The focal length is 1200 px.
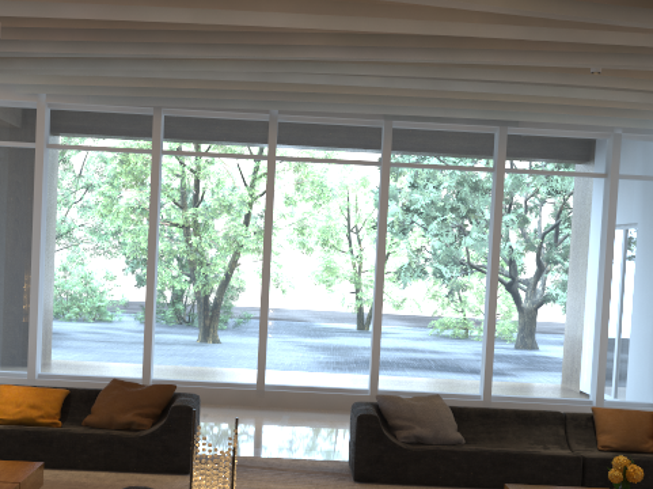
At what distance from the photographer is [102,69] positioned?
1195cm

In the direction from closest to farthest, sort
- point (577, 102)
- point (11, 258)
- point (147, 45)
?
point (147, 45) → point (577, 102) → point (11, 258)

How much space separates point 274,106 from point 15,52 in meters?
3.76

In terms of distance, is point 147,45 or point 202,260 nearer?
point 147,45

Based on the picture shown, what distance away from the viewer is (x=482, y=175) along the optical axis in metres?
14.8

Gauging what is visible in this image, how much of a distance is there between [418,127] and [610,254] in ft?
9.11

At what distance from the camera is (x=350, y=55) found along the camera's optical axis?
10.1 m

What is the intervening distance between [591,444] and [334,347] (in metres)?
4.92

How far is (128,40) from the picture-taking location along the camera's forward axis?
10386 millimetres

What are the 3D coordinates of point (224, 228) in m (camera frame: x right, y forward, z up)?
(-1.24, 14.67, 0.18)

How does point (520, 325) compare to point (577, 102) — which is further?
point (520, 325)

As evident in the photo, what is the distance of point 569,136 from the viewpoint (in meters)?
14.8

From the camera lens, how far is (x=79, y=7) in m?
9.00

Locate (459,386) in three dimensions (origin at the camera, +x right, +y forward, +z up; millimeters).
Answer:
(1638, 14752, -1748)

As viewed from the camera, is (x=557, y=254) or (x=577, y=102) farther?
(x=557, y=254)

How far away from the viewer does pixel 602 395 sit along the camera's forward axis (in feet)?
47.8

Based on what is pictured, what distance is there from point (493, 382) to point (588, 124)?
130 inches

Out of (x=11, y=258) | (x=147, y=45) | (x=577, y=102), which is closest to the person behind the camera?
(x=147, y=45)

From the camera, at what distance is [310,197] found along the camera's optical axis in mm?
14707

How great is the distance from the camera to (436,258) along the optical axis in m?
14.7

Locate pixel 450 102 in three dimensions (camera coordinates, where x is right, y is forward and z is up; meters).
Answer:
(1.39, 13.70, 1.58)

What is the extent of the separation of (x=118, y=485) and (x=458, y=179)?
701 centimetres

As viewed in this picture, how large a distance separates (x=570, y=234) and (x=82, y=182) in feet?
19.6
